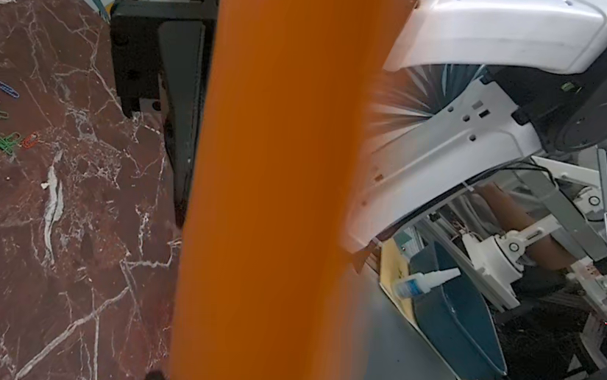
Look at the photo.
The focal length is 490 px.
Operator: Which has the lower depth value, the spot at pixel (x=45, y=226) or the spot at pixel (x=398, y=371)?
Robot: Going with the spot at pixel (x=45, y=226).
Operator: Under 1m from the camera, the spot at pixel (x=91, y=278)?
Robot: yes
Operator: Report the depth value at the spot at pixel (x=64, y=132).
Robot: About 0.498m.
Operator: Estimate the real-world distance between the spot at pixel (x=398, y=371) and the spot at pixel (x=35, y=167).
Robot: Approximately 0.615m.
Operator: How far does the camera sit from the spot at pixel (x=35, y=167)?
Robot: I'd say 0.440m.
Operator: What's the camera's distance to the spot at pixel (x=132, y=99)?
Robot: Depth: 0.238m.
